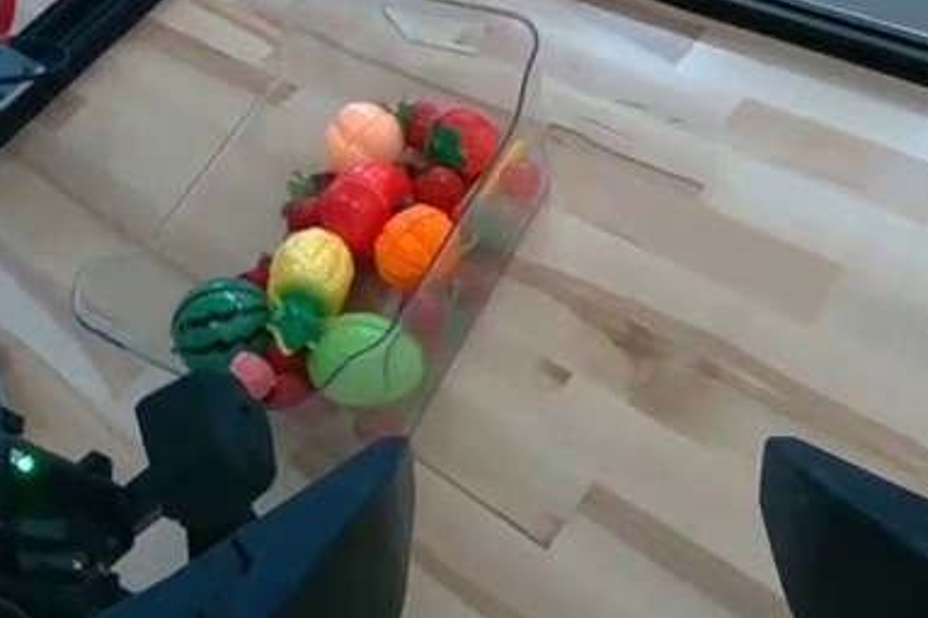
(1) How far to go forward till I'm level with the red toy tomato at [466, 134]? Answer in m.
Solution: 0.400 meters
(2) Which side of the fingers is the red toy tomato at [466, 134] on, and how far over? Answer in m.
Solution: left: 0.054 meters
